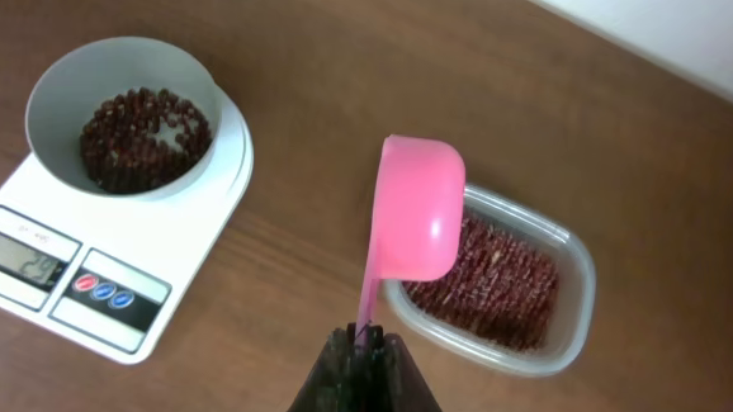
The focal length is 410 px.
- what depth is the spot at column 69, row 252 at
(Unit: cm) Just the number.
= 30.6
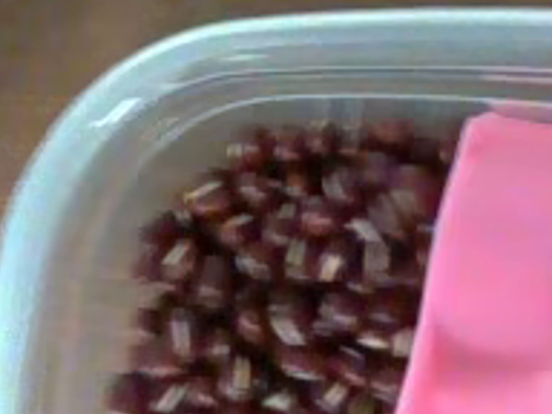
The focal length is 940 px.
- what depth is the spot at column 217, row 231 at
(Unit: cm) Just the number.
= 15.1
